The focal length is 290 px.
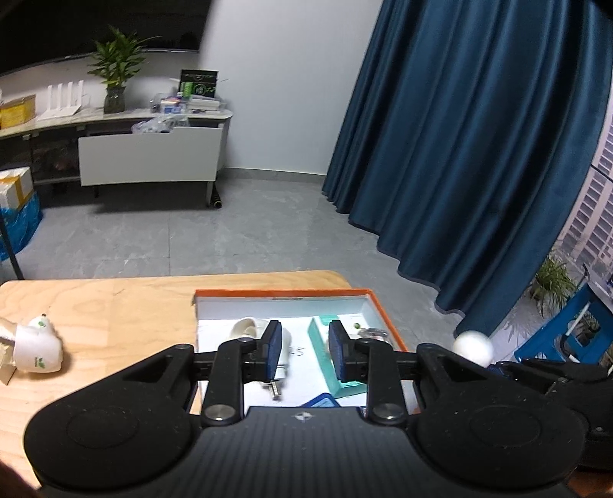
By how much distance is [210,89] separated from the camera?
1.173 metres

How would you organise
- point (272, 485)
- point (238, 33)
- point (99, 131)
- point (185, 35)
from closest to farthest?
point (272, 485) < point (99, 131) < point (185, 35) < point (238, 33)

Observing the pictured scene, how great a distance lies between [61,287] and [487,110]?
4.193ft

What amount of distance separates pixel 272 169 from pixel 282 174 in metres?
0.074

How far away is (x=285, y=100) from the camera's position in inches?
56.64

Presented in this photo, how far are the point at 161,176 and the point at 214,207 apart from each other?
1.145 ft

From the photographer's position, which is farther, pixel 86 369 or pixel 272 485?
pixel 86 369

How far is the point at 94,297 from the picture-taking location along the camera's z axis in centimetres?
29.7

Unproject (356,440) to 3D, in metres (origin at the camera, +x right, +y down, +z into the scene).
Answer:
(0.011, 0.037, 0.051)

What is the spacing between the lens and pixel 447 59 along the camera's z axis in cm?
89.0

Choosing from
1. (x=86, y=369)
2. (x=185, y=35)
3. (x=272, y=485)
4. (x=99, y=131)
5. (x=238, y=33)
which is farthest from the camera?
(x=238, y=33)

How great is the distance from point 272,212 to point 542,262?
4.009 feet

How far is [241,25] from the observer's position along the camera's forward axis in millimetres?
1070

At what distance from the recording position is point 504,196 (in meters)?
0.815

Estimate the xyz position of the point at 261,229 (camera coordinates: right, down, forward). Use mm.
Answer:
(-202, -154, 1279)

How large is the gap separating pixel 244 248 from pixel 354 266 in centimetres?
46.9

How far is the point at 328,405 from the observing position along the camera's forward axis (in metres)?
0.244

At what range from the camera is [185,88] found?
1132 mm

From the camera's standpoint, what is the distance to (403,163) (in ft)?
4.231

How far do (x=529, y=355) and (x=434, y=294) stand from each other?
561 millimetres

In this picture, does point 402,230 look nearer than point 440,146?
No

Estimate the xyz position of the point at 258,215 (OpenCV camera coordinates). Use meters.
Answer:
(-0.231, -0.231, 1.371)
